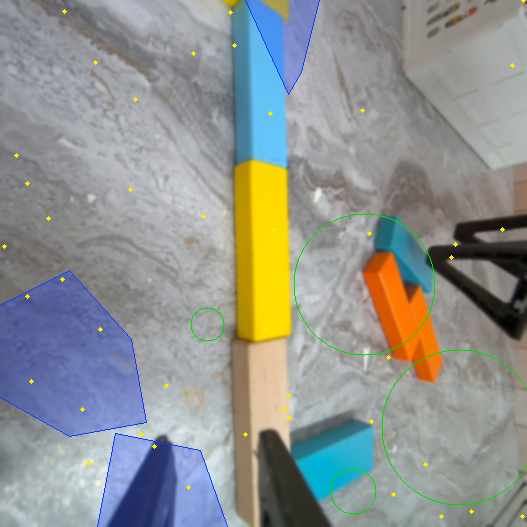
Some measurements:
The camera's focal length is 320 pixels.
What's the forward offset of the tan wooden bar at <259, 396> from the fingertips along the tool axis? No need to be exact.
5 cm.
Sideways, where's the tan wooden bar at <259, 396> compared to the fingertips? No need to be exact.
2 cm to the right.
